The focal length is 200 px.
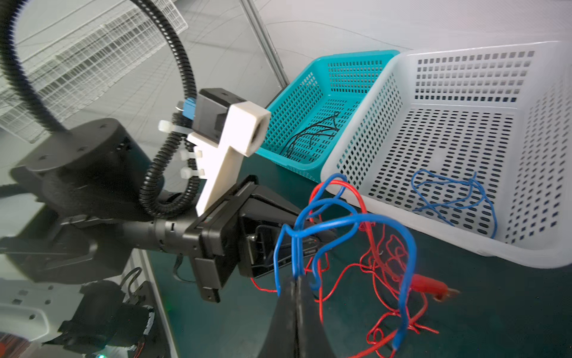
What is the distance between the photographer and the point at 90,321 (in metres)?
0.314

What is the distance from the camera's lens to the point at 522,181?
0.268 metres

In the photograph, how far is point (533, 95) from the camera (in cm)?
32.9

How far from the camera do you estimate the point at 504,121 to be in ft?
1.163

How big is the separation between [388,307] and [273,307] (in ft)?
0.592

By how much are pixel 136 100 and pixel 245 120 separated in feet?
1.998

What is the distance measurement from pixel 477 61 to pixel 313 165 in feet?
1.115

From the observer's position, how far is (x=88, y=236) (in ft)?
0.555

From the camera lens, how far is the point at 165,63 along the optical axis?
1.884 feet

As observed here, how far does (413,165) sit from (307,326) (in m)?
0.383

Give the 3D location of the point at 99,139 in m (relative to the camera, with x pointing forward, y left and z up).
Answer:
(0.140, 0.138, 0.022)

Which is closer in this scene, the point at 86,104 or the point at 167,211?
the point at 167,211

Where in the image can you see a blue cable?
(356, 218)

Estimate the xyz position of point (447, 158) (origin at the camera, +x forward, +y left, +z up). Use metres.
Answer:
(0.356, -0.268, 0.023)

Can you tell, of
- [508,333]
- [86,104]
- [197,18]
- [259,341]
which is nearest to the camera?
[508,333]

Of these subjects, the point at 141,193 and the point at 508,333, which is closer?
the point at 141,193

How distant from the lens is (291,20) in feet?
2.022

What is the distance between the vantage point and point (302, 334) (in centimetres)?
6.2
